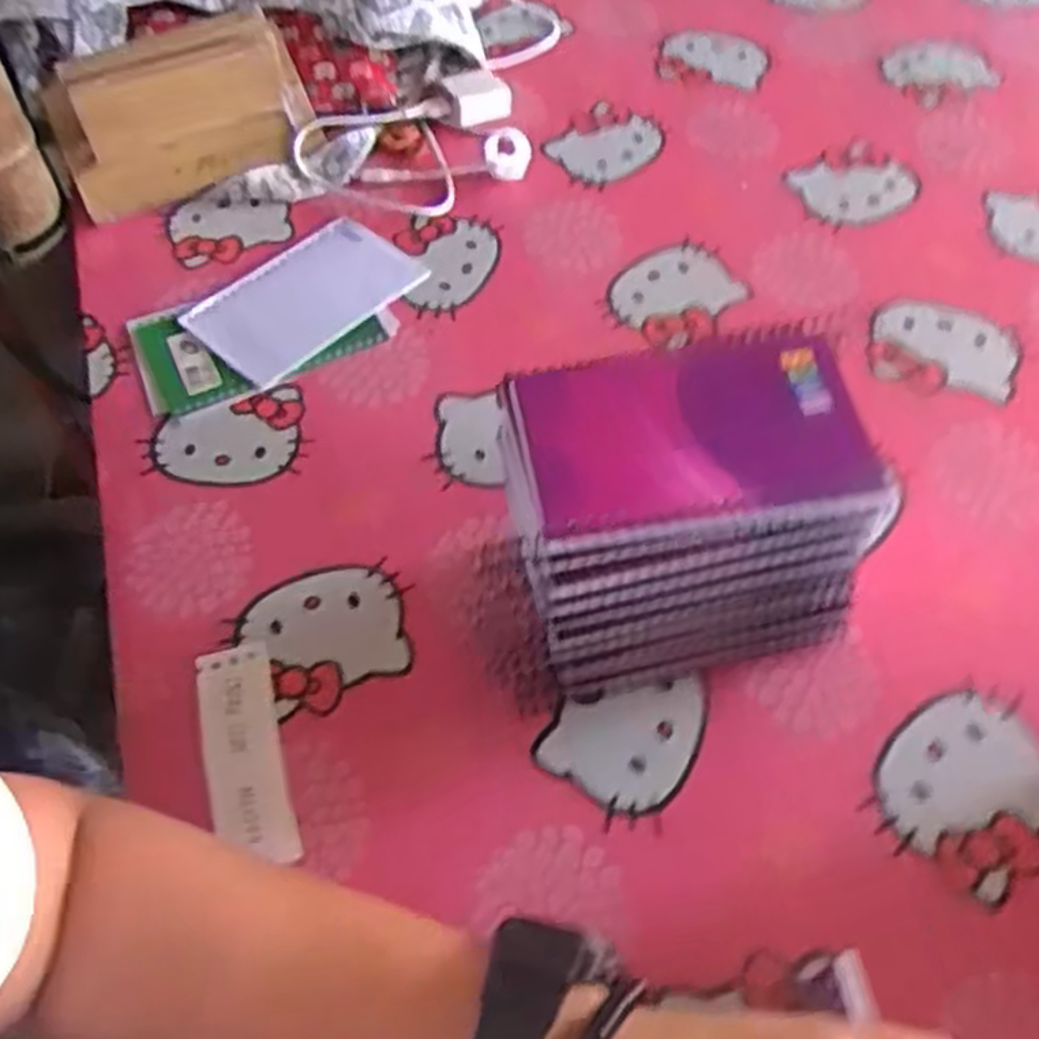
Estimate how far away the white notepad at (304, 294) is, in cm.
60.8
